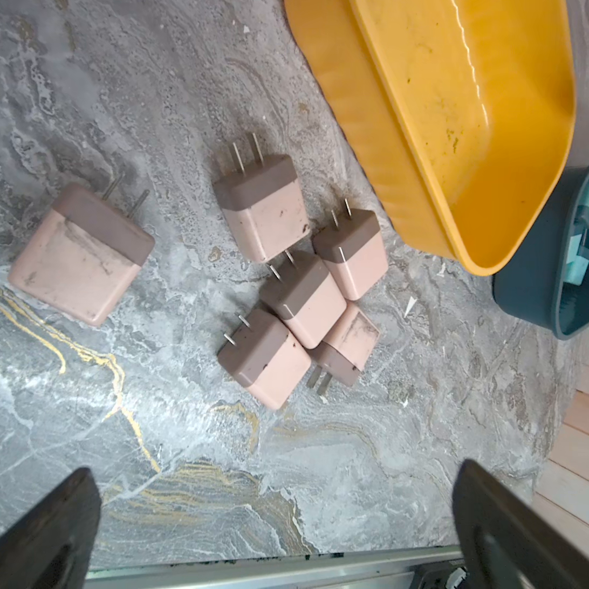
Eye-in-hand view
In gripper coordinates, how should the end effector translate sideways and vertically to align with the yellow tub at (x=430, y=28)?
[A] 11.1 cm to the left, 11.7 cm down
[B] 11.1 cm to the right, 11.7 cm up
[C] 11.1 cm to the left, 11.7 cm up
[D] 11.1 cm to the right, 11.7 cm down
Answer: [B]
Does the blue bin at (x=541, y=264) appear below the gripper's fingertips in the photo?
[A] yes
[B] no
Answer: [B]
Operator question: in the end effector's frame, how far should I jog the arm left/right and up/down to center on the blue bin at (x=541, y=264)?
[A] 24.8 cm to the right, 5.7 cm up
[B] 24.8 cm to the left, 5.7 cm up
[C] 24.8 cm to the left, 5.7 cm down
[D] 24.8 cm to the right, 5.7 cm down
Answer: [D]
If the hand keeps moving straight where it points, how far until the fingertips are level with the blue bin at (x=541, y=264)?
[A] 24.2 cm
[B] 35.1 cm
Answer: [A]
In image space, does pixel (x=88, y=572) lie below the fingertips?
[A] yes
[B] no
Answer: [A]
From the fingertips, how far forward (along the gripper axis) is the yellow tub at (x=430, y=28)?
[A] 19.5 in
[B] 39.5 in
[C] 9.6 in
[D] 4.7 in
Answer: [C]
